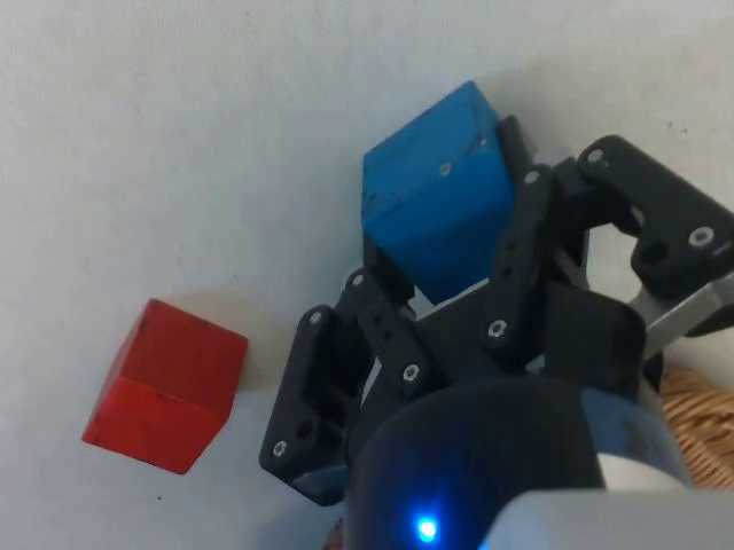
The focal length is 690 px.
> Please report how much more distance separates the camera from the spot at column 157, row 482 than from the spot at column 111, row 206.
Around 0.124 meters, I think.
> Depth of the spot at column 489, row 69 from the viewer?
I'd say 0.245 meters.
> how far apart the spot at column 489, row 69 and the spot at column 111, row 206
About 0.158 meters.
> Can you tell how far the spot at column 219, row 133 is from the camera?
About 0.264 meters.
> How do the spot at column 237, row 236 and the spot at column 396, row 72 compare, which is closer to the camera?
Pretty sure it's the spot at column 396, row 72.
